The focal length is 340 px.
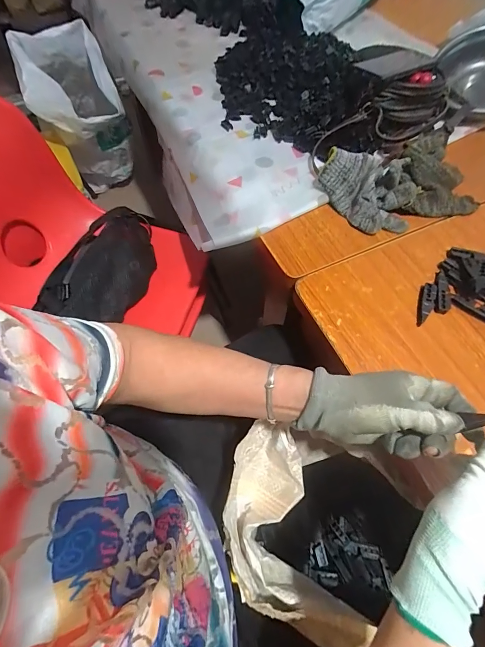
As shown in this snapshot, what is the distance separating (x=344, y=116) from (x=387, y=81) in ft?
0.272

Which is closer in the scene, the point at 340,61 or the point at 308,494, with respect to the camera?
the point at 308,494

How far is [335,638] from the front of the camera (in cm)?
34.8

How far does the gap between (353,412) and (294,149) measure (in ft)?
1.625

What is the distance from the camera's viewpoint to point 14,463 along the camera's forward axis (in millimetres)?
189

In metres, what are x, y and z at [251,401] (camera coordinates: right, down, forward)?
(0.009, 0.077, 0.336)

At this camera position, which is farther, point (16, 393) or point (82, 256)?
point (82, 256)

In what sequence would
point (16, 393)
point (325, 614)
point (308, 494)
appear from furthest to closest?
1. point (308, 494)
2. point (325, 614)
3. point (16, 393)

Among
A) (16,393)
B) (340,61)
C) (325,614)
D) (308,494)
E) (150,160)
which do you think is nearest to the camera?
(16,393)

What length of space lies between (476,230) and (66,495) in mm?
616

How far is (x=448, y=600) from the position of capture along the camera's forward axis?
23.4 cm

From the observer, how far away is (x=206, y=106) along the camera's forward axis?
2.155 ft

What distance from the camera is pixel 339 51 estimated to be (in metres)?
0.719

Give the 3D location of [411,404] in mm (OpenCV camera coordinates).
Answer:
(145, 70, 293)

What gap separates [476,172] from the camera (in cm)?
57.9

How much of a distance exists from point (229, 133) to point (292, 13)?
0.338 metres

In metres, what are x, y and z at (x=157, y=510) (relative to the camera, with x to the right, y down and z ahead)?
(-0.081, 0.176, 0.323)

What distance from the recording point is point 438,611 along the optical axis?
0.758 feet

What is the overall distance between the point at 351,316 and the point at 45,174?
1.997 feet

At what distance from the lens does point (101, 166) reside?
117.8 centimetres

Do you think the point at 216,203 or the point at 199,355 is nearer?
the point at 199,355

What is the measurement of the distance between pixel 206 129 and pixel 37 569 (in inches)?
26.01

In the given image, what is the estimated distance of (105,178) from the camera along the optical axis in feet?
4.155
